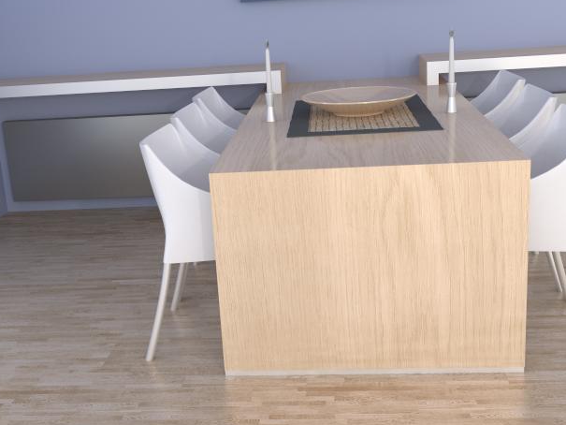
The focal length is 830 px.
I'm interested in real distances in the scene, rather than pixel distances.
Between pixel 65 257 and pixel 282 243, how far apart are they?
1.90 metres

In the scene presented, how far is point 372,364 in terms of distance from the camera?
2811 mm

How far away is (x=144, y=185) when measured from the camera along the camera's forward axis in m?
5.04

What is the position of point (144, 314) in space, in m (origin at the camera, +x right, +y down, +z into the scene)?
(-0.58, 0.42, 3.44)

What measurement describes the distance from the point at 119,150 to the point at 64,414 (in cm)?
258

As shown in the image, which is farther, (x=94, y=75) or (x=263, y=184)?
(x=94, y=75)

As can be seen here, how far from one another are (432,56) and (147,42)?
165 centimetres

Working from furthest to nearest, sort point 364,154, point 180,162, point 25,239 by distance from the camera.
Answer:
point 25,239, point 180,162, point 364,154

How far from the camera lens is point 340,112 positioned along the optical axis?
11.6ft

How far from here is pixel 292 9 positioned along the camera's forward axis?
15.7 feet

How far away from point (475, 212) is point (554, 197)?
32 centimetres

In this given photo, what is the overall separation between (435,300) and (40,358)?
4.82 feet

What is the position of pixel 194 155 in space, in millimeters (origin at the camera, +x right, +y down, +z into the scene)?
(-352, -223, 3267)

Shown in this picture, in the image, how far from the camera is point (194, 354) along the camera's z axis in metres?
3.04

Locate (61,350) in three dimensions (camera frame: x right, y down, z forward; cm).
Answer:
(-85, 53, 313)

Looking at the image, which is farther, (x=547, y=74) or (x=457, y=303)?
(x=547, y=74)

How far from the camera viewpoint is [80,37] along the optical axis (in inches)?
193

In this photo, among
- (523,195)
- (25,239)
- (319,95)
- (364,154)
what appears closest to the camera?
(523,195)

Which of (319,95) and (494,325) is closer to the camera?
(494,325)

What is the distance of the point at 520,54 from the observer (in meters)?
4.42

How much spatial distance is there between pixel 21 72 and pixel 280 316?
9.71ft

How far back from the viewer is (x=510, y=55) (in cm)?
441

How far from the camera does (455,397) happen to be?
2643 millimetres
